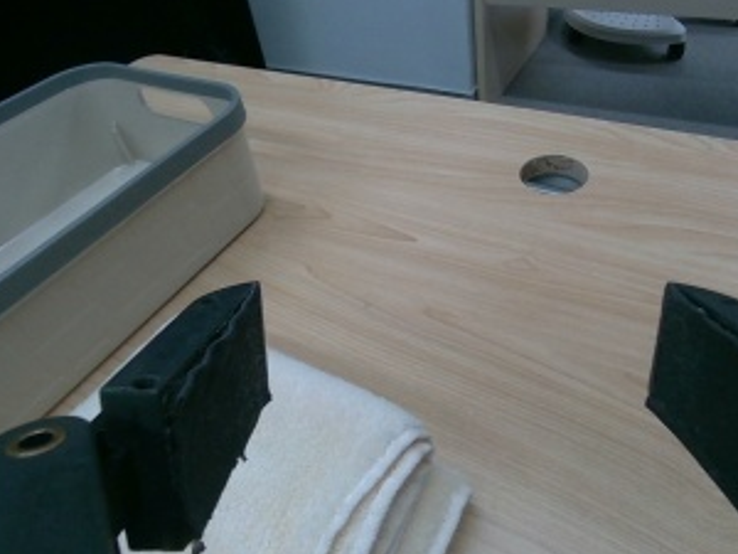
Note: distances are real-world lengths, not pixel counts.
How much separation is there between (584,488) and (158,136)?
407 mm

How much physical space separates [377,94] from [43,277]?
0.343 metres

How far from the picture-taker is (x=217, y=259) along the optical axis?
1.253 ft

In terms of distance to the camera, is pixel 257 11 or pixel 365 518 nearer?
pixel 365 518

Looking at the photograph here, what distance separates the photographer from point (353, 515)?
0.191 metres

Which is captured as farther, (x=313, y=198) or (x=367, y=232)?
(x=313, y=198)

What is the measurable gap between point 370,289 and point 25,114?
0.997 ft

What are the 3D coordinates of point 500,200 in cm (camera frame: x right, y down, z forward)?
(9.4, -5.4, 37.5)

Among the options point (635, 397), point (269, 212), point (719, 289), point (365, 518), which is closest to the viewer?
point (365, 518)

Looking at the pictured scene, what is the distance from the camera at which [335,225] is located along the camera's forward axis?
38.6cm

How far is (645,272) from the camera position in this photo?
1.000 feet

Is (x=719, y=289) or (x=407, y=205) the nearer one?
(x=719, y=289)

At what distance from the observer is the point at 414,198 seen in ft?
1.291

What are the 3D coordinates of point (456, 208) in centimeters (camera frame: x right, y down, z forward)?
(6.3, -4.9, 37.8)

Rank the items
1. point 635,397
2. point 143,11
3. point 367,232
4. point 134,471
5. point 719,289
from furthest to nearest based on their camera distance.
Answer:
point 143,11 > point 367,232 > point 719,289 > point 635,397 > point 134,471

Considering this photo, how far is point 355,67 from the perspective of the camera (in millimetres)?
1639

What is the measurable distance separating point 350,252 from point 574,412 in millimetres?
178

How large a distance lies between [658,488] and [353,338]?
6.72 inches

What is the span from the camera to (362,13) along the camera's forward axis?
4.934 feet

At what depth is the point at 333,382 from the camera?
0.228m

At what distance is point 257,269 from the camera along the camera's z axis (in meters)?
0.368

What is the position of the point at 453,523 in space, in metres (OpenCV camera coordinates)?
(0.034, 0.097, 0.208)

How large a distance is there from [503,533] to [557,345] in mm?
103
